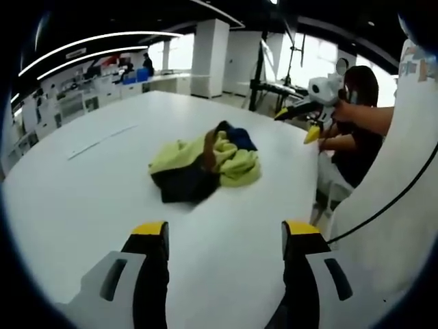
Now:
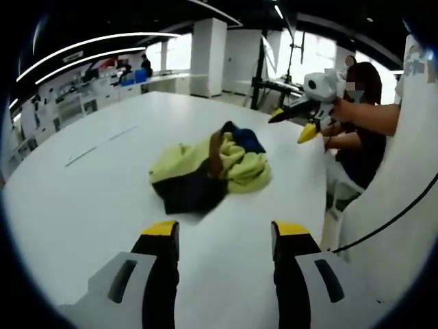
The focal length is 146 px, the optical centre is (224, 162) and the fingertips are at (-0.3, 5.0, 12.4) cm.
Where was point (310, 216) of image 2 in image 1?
[298, 211]
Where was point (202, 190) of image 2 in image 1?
[196, 182]
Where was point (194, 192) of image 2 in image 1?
[189, 183]
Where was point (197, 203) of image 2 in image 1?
[191, 194]
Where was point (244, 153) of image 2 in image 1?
[236, 150]
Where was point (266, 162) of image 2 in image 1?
[257, 158]
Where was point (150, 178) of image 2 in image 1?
[149, 170]
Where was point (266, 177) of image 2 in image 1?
[256, 173]
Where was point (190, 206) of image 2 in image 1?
[185, 196]
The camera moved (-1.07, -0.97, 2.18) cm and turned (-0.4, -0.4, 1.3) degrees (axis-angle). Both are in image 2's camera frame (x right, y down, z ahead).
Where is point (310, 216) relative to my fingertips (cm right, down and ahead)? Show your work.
Match in image 1: (298, 211)
Lens distortion: too large to triangulate
Depth ≈ 20.1 cm
Right of the camera ≈ 14.3 cm
Down from the camera ≈ 9.1 cm
Offset = (right, down, depth) - fingertips = (14.3, 9.1, 20.1) - (-0.3, 5.0, 12.4) = (14.6, 4.1, 7.7) cm
Would closing now pinch that exact spot? no
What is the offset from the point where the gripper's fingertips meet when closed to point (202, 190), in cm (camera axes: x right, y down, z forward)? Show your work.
Match in image 1: (196, 182)
Lens distortion: small
Corrected for the turn = (196, 182) rotated by (0.4, 0.4, -1.3) degrees = (198, 182)
Shift in y = 182 - 190 = -8 px, too small to triangulate
Depth ≈ 20.3 cm
Right of the camera ≈ -3.2 cm
Down from the camera ≈ 4.0 cm
Offset = (right, down, depth) - fingertips = (-3.2, 4.0, 20.3) - (-0.3, 5.0, 12.4) = (-2.9, -1.0, 7.9) cm
Would closing now pinch that exact spot? no
